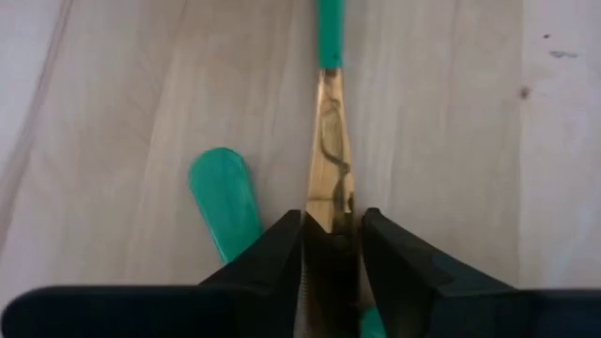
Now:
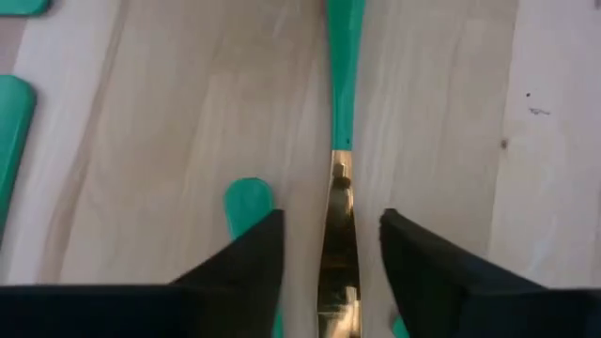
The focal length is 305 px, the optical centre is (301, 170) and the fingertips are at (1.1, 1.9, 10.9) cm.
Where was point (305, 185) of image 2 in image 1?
[289, 156]
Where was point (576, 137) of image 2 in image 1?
out of view
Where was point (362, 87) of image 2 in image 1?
[351, 39]
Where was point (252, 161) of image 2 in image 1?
[224, 132]
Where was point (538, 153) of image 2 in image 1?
[567, 102]
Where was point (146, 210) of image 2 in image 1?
[100, 200]
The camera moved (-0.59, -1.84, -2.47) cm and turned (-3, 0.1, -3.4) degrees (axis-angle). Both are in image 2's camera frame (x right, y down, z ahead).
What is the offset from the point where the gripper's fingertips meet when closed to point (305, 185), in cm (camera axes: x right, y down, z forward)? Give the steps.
Same point in image 1: (289, 156)
Lens distortion: small
Without the rotation = (289, 156) rotated by (3, -0.1, 3.4) degrees = (290, 139)
Disparity in y = 139 - 185 = -46 px
Pixels from centre = 139 - 170 = -31 px
Depth = (focal length · move down - pixels from centre · move ahead) / disparity = (305 · (-1.84) - (-31) · (-2.47)) / (-46) = (-561.2 - 76.57) / (-46) = -637.77 / (-46) = 13.9 cm
Right of the camera = (x - centre x) · depth / focal length = (305 - 301) · 13.9 / 305 = 0.2 cm
Down from the camera = (y - centre y) · depth / focal length = (185 - 170) · 13.9 / 305 = 0.7 cm
From the fingertips = (right, down, depth) - fingertips = (0.2, 0.7, 13.9) - (1.1, 1.9, 10.9) = (-0.9, -1.2, 3.0) cm
Between the fingers? no
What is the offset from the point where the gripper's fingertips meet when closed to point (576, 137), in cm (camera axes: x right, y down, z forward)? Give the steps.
Same point in image 1: out of view, so can't triangulate
Estimated depth ≈ 14.1 cm
Right of the camera ≈ 12.9 cm
Down from the camera ≈ -1.6 cm
From the fingertips = (right, down, depth) - fingertips = (12.9, -1.6, 14.1) - (1.1, 1.9, 10.9) = (11.8, -3.5, 3.2) cm
Between the fingers? no
